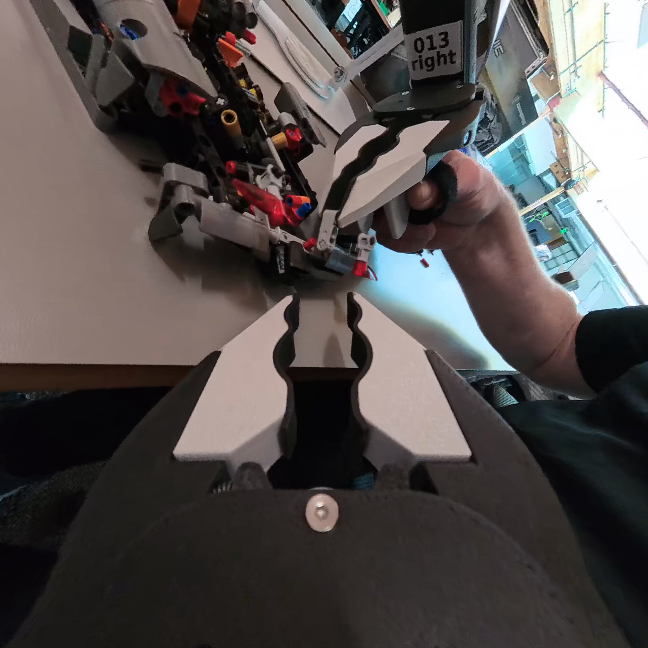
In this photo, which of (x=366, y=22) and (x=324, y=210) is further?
(x=366, y=22)

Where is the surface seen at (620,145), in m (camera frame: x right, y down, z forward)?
(4.854, -2.929, 4.456)

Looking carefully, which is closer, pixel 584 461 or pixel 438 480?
pixel 438 480

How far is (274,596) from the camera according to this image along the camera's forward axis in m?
0.040

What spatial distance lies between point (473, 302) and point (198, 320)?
30.2 centimetres

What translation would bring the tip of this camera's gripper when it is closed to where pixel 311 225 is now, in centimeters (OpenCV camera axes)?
(-0.9, -5.8, 5.2)

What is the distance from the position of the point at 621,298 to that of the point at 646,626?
6336mm

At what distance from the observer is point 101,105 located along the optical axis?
0.370 feet

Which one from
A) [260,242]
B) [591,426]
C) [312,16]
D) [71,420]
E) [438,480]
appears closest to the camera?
[438,480]

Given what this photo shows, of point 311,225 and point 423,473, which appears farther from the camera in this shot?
point 311,225

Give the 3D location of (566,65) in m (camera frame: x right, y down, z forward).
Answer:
(4.147, -4.406, 4.643)

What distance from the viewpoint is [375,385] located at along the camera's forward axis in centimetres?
8.0

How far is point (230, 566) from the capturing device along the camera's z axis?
43mm

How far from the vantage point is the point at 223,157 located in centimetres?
14.6

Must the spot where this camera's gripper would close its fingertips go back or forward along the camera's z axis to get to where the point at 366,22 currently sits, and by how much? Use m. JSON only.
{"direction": "forward", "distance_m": 3.429}

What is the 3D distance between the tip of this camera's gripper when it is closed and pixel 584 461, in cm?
19.5

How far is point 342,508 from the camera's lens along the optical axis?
0.050 meters

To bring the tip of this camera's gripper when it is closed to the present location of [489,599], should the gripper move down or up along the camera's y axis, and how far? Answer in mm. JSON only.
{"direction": "down", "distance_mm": 56}

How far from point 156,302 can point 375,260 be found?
0.686 ft

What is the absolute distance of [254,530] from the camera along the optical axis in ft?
0.154

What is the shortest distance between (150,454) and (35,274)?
0.231ft

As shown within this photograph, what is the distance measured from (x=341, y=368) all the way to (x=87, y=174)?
14.9cm

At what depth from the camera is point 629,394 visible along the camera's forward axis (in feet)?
0.653

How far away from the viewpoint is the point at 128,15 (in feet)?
0.315

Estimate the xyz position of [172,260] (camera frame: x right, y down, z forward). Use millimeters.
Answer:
(-66, -28, 118)

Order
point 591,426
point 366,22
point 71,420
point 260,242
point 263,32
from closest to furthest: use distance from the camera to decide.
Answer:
point 260,242, point 591,426, point 263,32, point 71,420, point 366,22

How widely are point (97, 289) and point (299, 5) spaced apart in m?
0.677
